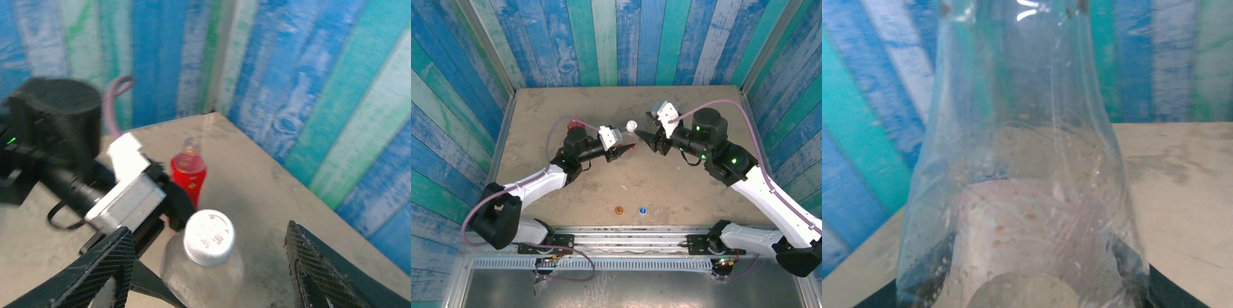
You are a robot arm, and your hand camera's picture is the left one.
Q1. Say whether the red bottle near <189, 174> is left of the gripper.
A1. yes

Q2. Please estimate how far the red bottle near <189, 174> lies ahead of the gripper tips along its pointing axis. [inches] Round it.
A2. 11 inches

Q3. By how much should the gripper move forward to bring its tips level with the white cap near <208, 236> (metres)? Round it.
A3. 0.04 metres

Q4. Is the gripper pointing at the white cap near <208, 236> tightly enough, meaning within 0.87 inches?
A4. no

